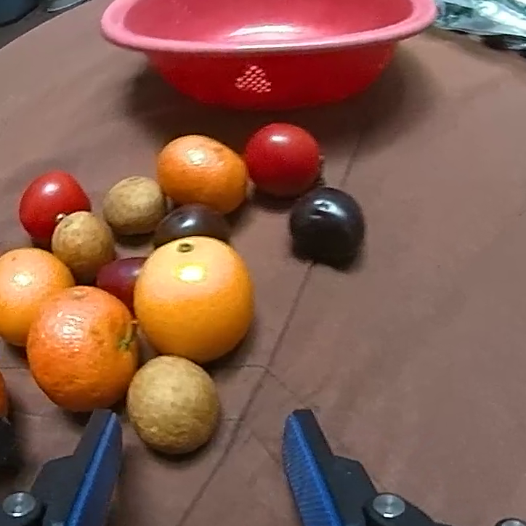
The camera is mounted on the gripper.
The true width of the brown fruit at pixel (x=171, y=404) is 0.026 meters.
The range from the camera to the brown fruit at pixel (x=171, y=404) is 0.118 meters.
